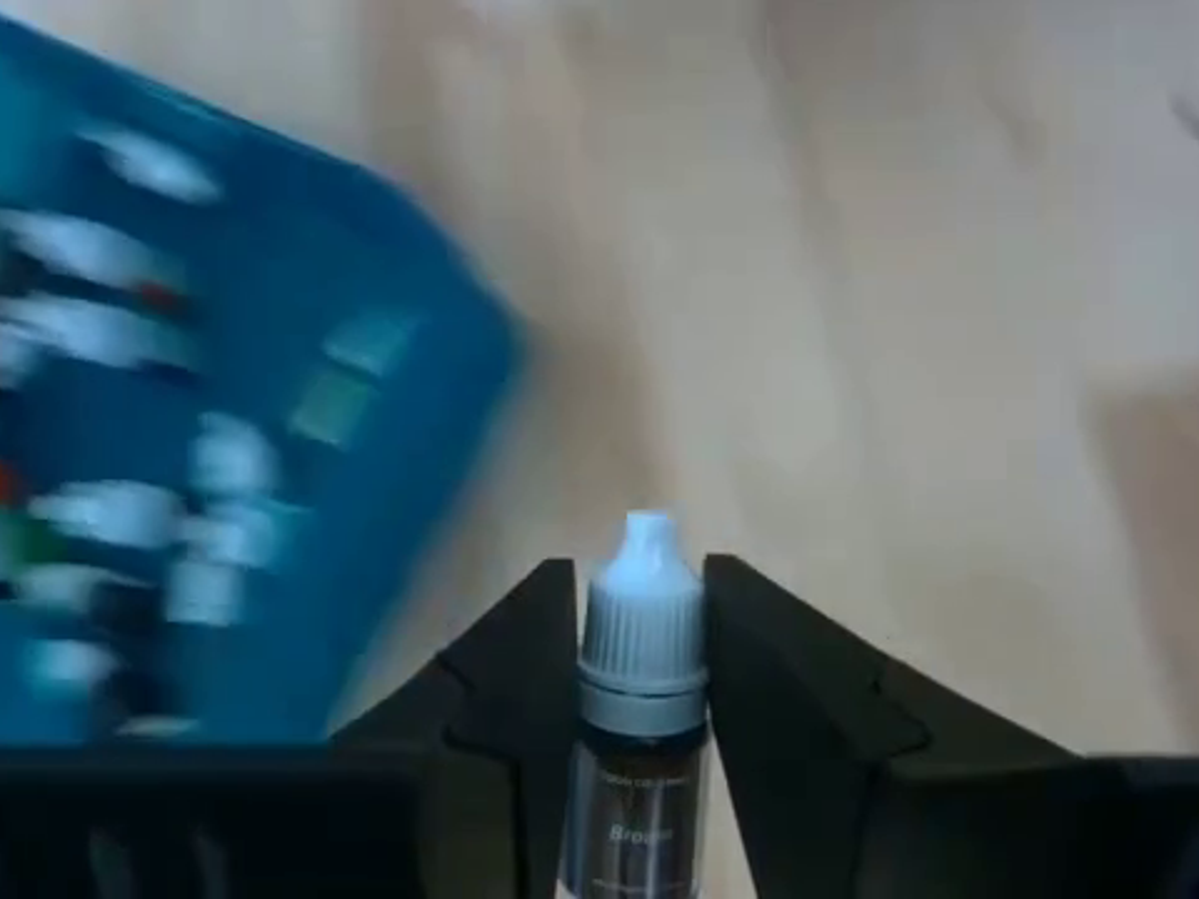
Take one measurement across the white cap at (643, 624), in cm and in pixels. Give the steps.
Actual size ≈ 2.7 cm
Edges: (643, 513), (643, 735)
Apparent size = 735 − 513 = 222 px
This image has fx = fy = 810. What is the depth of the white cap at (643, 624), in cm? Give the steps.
Depth = focal length × actual size / apparent size = 810 × 2.7 / 222 = 9.9 cm
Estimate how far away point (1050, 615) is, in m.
0.160
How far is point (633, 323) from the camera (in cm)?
20.5
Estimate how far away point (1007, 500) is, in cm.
16.6
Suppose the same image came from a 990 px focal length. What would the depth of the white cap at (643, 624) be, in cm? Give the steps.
Depth = focal length × actual size / apparent size = 990 × 2.7 / 222 = 12.0 cm
